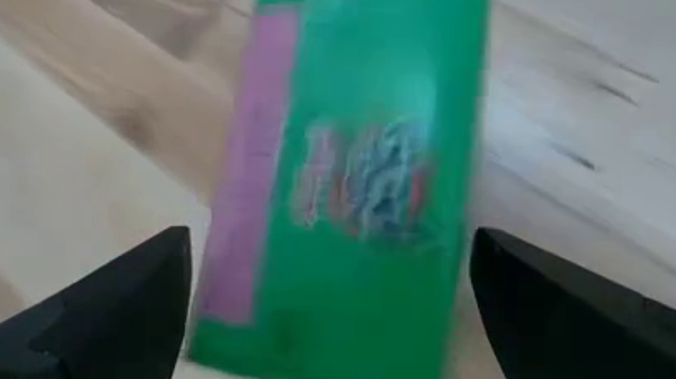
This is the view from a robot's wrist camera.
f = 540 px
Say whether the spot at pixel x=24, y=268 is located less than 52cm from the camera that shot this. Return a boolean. True
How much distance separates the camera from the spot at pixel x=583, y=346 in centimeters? 7.6
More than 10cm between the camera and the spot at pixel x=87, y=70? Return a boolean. True
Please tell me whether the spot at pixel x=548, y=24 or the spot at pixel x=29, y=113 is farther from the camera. spot at pixel x=29, y=113
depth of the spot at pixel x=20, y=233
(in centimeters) 24.5
